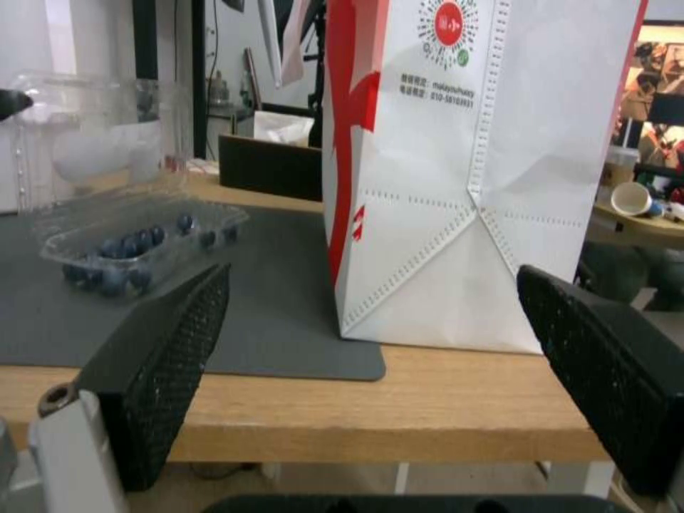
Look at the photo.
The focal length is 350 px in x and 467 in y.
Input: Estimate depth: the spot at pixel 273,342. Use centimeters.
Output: 27 centimeters.
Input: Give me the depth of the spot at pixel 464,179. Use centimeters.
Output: 26 centimeters.
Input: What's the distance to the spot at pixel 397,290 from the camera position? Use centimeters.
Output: 28 centimeters.
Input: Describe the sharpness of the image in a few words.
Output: Slightly soft and grainy
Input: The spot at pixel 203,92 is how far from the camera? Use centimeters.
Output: 135 centimeters.
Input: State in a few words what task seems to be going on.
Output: Possibly handling or packing blueberries
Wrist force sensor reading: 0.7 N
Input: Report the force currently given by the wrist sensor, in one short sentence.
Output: The wrist force sensor reads 0.7 N.
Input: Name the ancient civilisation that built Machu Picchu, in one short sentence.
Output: Machu Picchu was built by the Inca.
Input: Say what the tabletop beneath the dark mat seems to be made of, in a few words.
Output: Light-coloured wood
